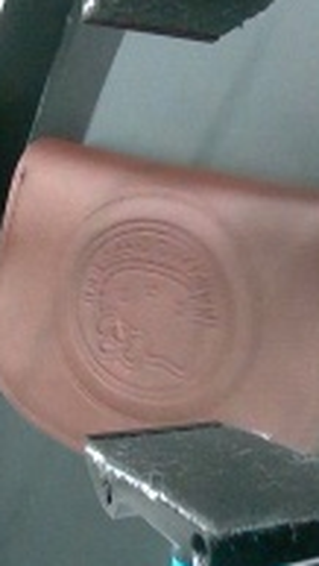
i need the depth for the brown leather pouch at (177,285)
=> 15.8 cm.
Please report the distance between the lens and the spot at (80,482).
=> 21.9 cm.
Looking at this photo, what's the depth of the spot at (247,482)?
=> 8.6 cm.
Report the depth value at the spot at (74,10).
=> 19.5 cm.
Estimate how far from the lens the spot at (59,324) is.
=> 17.5 cm.
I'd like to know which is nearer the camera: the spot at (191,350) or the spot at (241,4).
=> The spot at (241,4).
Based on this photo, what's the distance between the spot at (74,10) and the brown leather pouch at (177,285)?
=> 9.7 cm.
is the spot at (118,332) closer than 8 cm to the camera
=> No.
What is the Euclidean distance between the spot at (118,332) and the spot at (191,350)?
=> 2.1 cm.
